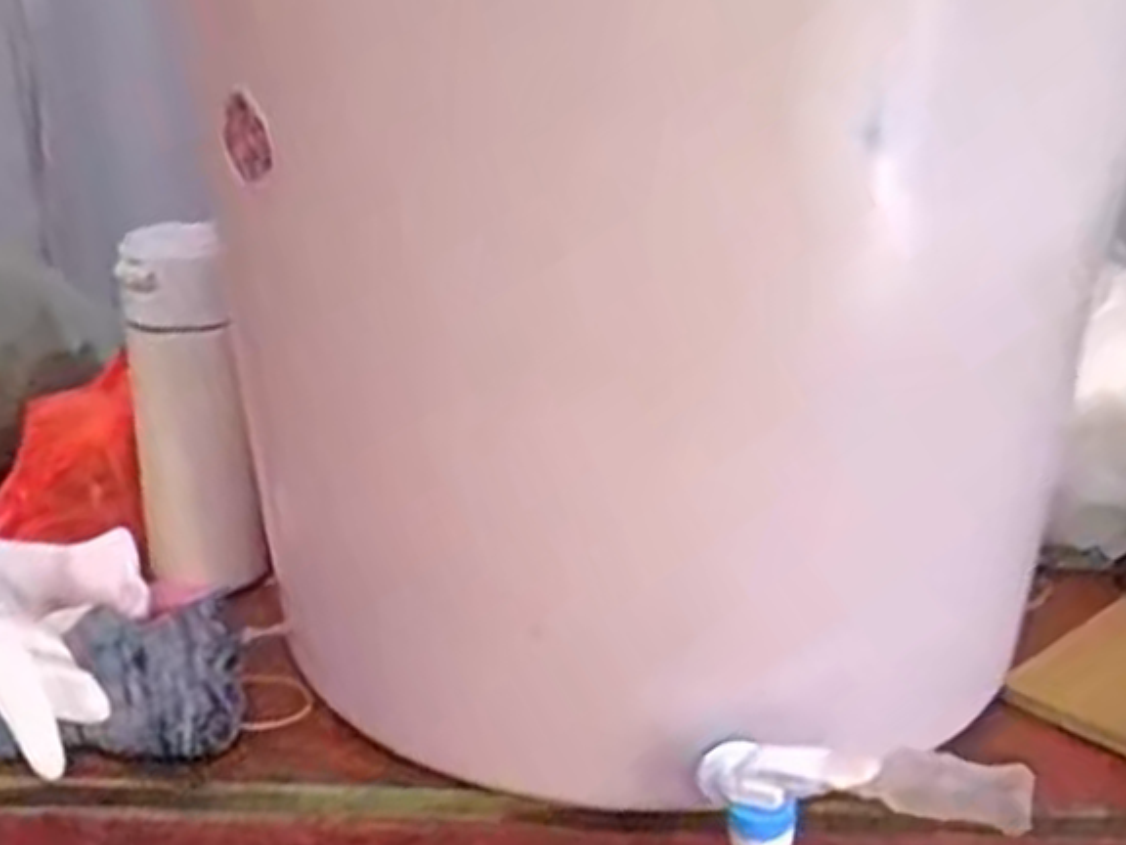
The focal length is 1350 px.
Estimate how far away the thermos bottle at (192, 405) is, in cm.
72.9
